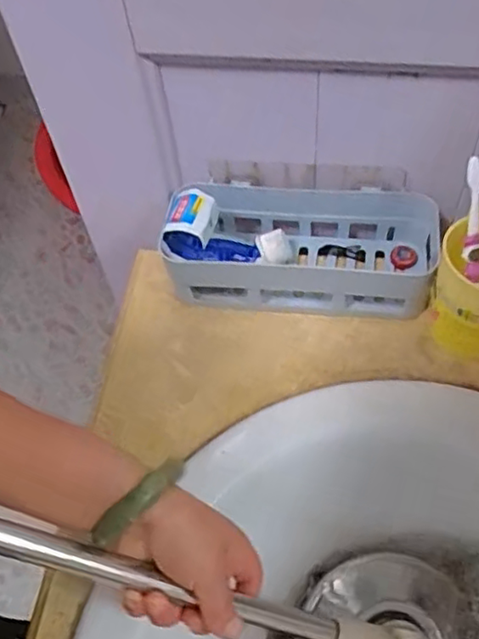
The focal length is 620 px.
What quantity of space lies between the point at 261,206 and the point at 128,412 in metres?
0.242

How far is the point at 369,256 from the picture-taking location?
63.2 cm

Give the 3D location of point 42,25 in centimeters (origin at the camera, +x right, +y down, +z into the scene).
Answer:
(-15.4, -23.0, 51.8)

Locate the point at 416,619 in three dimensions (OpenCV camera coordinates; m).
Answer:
(0.146, 0.249, 0.485)

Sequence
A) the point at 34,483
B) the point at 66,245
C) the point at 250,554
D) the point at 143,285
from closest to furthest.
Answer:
the point at 34,483 → the point at 250,554 → the point at 143,285 → the point at 66,245

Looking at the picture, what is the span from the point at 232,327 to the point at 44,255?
1.170 metres

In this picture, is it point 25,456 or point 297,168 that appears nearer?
point 25,456

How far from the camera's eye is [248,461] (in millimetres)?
517

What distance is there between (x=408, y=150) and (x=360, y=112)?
0.229 ft

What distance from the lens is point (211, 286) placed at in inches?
23.61

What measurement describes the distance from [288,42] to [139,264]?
27.1 centimetres

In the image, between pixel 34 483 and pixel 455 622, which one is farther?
pixel 455 622

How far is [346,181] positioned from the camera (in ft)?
1.928

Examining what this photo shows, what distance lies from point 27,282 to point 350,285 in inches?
48.76

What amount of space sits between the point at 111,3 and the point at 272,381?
32.3 centimetres

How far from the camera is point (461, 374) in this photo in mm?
537

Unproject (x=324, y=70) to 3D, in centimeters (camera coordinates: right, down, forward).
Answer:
(6.8, -19.6, 50.0)

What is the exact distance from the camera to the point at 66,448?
368mm

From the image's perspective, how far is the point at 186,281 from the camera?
590 millimetres

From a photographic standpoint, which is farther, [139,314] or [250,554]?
[139,314]

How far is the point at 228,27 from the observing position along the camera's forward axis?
477 millimetres

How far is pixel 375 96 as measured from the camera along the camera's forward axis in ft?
1.751

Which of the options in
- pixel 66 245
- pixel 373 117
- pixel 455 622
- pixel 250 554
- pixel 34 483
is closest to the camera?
pixel 34 483
